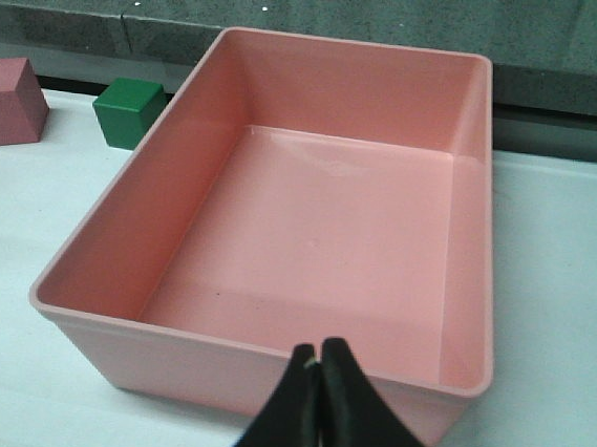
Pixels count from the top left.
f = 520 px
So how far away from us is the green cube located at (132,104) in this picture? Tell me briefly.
The camera is 48.0cm from the green cube located at (132,104).
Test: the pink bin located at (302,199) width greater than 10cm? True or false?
True.
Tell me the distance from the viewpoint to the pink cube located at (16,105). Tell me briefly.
48.4cm from the camera.
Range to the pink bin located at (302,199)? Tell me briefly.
I'd say 46.6cm.
